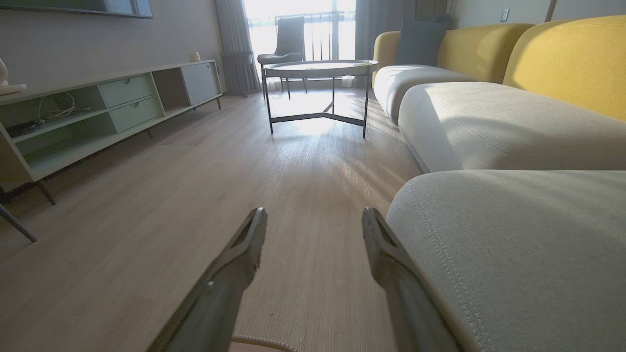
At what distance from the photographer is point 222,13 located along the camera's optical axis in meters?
3.376

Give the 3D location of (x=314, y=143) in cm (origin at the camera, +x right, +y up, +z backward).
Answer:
(1.4, 20.4, -160.2)

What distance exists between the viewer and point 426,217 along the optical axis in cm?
39.3

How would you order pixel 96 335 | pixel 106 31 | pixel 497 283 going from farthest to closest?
pixel 106 31 → pixel 96 335 → pixel 497 283

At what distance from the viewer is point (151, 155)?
1.619 m

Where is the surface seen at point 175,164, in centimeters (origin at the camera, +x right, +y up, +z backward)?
(-83.8, 6.6, -147.5)

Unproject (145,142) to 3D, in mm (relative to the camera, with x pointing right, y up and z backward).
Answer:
(-1321, 259, -1891)

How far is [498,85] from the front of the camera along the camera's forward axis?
1.118 metres

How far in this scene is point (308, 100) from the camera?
8.918 ft

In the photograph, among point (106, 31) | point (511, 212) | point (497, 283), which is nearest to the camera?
point (497, 283)

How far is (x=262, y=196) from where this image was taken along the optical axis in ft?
3.577

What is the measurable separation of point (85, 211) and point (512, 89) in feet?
6.449

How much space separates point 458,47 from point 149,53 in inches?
111.09

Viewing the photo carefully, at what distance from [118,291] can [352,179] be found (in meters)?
0.960

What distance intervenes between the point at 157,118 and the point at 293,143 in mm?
1080

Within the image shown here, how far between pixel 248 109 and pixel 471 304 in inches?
104.63

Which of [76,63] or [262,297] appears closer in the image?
[262,297]

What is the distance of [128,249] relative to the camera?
2.773 feet

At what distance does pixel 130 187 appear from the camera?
4.089 feet

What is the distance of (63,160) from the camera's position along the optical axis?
119.4 centimetres

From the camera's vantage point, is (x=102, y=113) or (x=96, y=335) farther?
(x=102, y=113)

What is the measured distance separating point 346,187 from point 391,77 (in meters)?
1.303

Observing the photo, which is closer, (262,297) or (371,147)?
(262,297)
